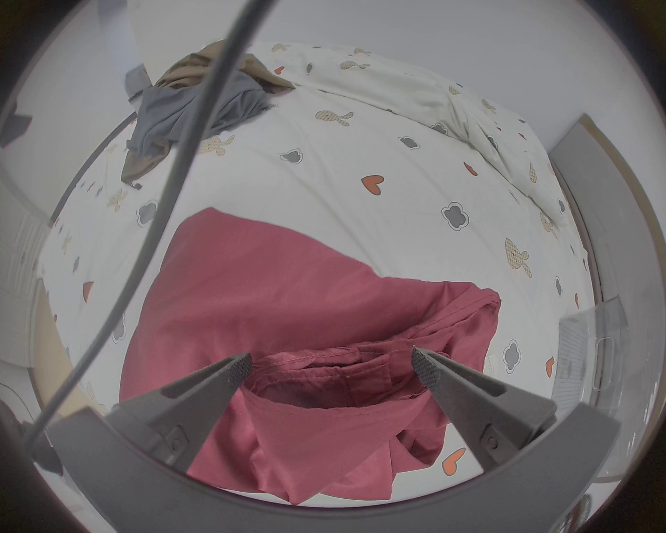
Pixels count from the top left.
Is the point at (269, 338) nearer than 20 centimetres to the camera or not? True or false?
True.
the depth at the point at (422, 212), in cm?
24.3 centimetres.
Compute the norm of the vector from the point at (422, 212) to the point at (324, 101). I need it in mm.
386 millimetres.
